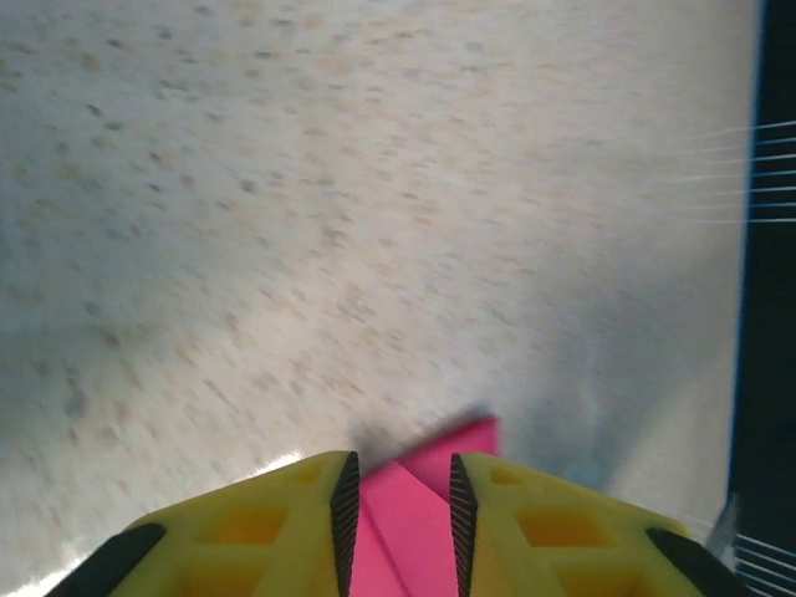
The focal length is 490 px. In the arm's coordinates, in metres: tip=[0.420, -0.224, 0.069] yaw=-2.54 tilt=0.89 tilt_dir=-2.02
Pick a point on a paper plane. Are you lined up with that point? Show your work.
Paper plane: at (463, 438)
Going straight down, the gripper lands at: (259, 413)
Error right in the image: about 0.088 m
Error up in the image: about -0.029 m
Image right, in the arm's axes = (cos(yaw), sin(yaw)) = (cos(-2.54), sin(-2.54)) = (-0.824, -0.566)
Image up, in the arm's axes = (-sin(yaw), cos(yaw)) = (0.566, -0.824)
Move = error right * image right + error up * image up = 0.088 * (-0.824, -0.566) + (-0.029) * (0.566, -0.824) = (-0.089, -0.026) m
Target = tip + move = (0.420, -0.224) + (-0.089, -0.026) = (0.331, -0.250) m
Distance to move = sqrt((-0.089)^2 + (-0.026)^2) = 0.093 m
Lined up (within 0.02 m)? 0.093 >= 0.02, so no
